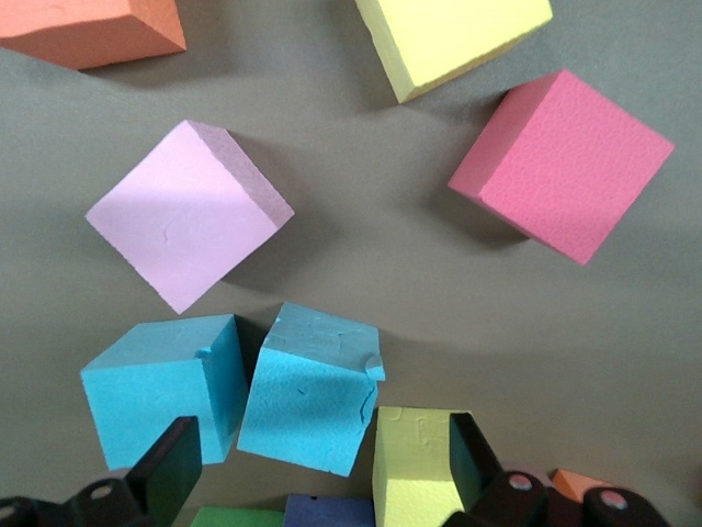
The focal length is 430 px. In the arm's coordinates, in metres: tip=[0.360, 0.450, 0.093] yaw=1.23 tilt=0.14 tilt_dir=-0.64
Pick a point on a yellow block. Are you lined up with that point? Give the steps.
Yellow block: pixel (430, 41)
Spot straight below the gripper: (332, 372)
Gap right in the picture ≈ 0.042 m
Gap up in the picture ≈ 0.142 m
Picture right, in the arm's axes = (cos(yaw), sin(yaw)) = (cos(1.23), sin(1.23)) = (0.334, 0.942)
Picture up, in the arm's axes = (-sin(yaw), cos(yaw)) = (-0.942, 0.334)
Move = gap right · picture right + gap up · picture up = 0.042 · (0.334, 0.942) + 0.142 · (-0.942, 0.334) = (-0.120, 0.087) m
New position = tip + move = (0.360, 0.450) + (-0.120, 0.087) = (0.240, 0.537) m
Distance to move = √((-0.120)² + 0.087²) = 0.148 m
Lined up (within 0.02 m)? 0.148 ≥ 0.02, so no
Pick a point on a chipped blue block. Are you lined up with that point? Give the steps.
Chipped blue block: pixel (318, 373)
Spot straight below the gripper: (332, 372)
Gap right in the picture ≈ -0.006 m
Gap up in the picture ≈ 0.000 m
Picture right, in the arm's axes = (cos(yaw), sin(yaw)) = (cos(1.23), sin(1.23)) = (0.334, 0.942)
Picture up, in the arm's axes = (-sin(yaw), cos(yaw)) = (-0.942, 0.334)
Move = gap right · picture right + gap up · picture up = -0.006 · (0.334, 0.942) + 0.000 · (-0.942, 0.334) = (-0.002, -0.006) m
New position = tip + move = (0.360, 0.450) + (-0.002, -0.006) = (0.358, 0.444) m
Distance to move = √((-0.002)² + (-0.006)²) = 0.006 m
Lined up (within 0.02 m)? 0.006 < 0.02, so yes
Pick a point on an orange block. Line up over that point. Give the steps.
Orange block: pixel (69, 33)
Spot straight below the gripper: (332, 372)
Gap right in the picture ≈ -0.104 m
Gap up in the picture ≈ 0.150 m
Picture right, in the arm's axes = (cos(yaw), sin(yaw)) = (cos(1.23), sin(1.23)) = (0.334, 0.942)
Picture up, in the arm's axes = (-sin(yaw), cos(yaw)) = (-0.942, 0.334)
Move = gap right · picture right + gap up · picture up = -0.104 · (0.334, 0.942) + 0.150 · (-0.942, 0.334) = (-0.176, -0.048) m
New position = tip + move = (0.360, 0.450) + (-0.176, -0.048) = (0.184, 0.402) m
Distance to move = √((-0.176)² + (-0.048)²) = 0.182 m
Lined up before moving (within 0.02 m)? 0.182 ≥ 0.02, so no
